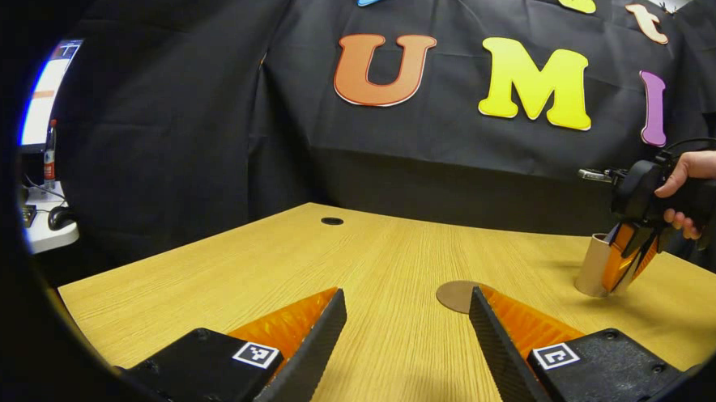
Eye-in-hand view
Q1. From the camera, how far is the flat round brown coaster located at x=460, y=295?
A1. The flat round brown coaster located at x=460, y=295 sits about 0.293m away.

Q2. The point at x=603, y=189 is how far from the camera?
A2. I'd say 0.518m.

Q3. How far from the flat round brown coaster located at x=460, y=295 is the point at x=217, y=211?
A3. It comes to 0.746m.

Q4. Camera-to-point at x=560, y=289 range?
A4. Somewhere near 0.274m.

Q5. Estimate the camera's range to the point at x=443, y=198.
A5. Somewhere near 0.665m.

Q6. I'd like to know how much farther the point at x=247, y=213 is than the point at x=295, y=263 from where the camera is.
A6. Something like 0.476m.

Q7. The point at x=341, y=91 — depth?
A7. Looks like 0.709m.

